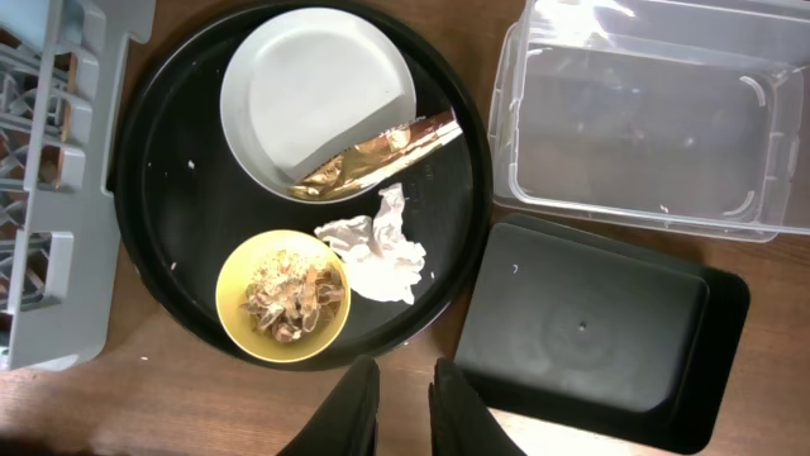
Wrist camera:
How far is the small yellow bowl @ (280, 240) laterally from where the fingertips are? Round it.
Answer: Roughly 11cm to the left for the small yellow bowl @ (280, 240).
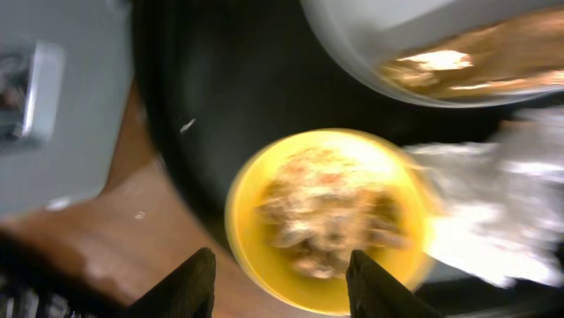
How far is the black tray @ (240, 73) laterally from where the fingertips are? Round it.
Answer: Roughly 3cm to the left for the black tray @ (240, 73).
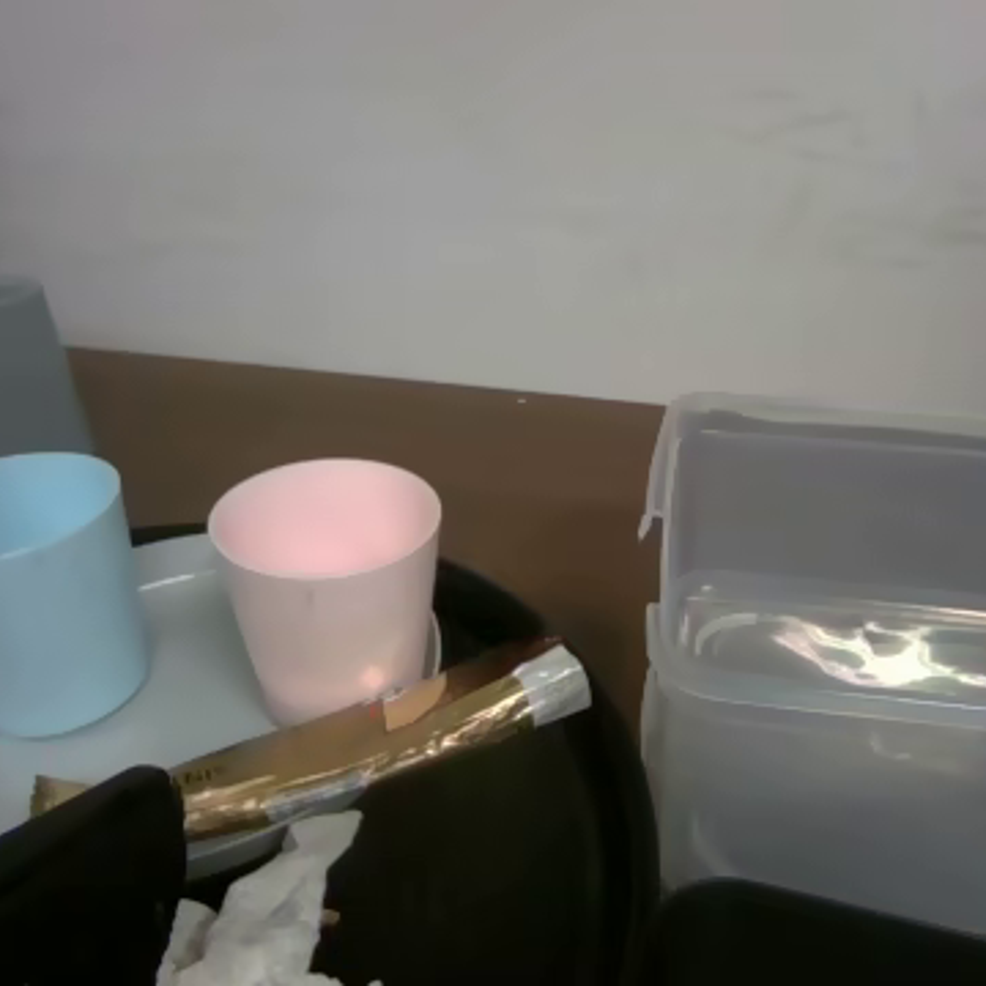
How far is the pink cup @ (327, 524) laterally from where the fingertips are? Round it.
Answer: Roughly 10cm to the left for the pink cup @ (327, 524).
